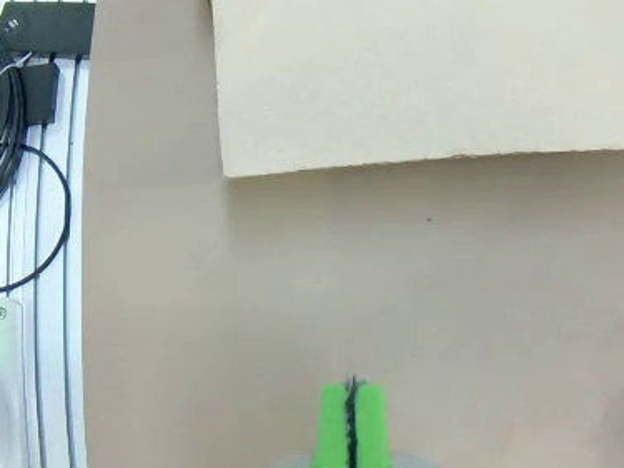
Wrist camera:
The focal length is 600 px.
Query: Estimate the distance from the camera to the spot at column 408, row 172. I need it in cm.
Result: 39.7 cm
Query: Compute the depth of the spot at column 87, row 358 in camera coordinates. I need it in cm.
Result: 36.5 cm
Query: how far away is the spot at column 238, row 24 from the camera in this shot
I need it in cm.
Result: 30.4 cm
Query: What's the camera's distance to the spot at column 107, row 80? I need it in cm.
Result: 39.8 cm
